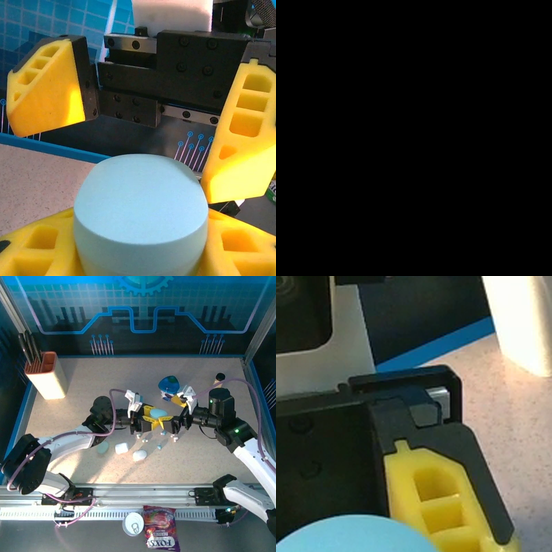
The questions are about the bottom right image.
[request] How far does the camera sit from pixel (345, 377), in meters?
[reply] 0.178 m.
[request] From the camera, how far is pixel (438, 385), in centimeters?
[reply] 17.5 cm.
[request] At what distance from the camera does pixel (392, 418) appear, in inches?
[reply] 6.2 in.
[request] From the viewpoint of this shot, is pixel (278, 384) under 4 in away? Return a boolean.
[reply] False
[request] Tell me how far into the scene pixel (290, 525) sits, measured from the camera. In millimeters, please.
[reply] 167 mm.
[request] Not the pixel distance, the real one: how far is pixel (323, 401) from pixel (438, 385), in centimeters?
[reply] 3.5 cm.
